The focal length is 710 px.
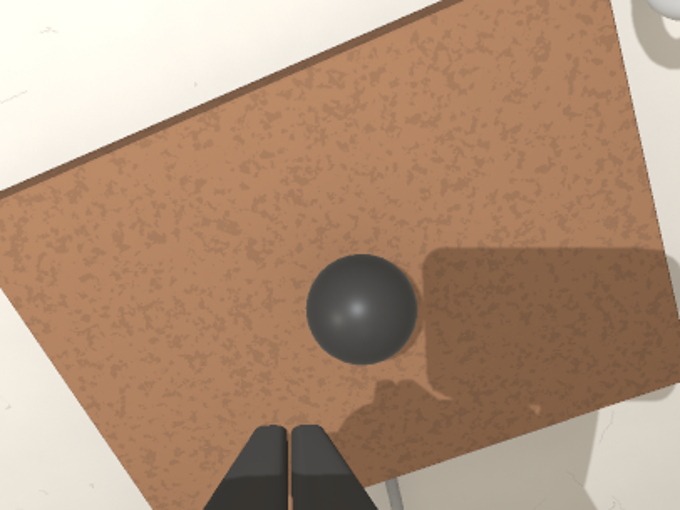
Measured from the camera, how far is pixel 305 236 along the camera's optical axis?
0.283 metres

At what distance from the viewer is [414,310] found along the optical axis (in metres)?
0.265

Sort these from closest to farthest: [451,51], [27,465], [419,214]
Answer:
[451,51] < [419,214] < [27,465]

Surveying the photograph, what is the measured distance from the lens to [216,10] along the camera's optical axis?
267 mm

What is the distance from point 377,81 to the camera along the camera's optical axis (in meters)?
0.260

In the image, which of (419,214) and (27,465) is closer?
(419,214)

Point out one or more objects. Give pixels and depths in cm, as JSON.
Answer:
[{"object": "box", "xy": [329, 166], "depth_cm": 27.2}, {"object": "ball", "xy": [362, 310], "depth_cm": 25.3}]

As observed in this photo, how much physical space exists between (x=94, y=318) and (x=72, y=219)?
0.044m

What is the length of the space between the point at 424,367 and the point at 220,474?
4.30 inches

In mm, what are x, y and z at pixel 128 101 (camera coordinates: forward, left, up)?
(278, 84, 61)

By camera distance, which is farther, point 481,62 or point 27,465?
point 27,465

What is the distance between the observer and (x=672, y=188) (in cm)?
30.9

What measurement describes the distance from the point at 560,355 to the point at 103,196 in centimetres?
20.4

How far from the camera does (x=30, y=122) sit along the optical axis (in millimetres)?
279

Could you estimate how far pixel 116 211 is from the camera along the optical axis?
0.898 feet

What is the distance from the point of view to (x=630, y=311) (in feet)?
1.009

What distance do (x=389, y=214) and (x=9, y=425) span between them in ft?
0.700

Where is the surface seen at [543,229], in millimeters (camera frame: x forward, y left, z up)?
(289, -82, 10)
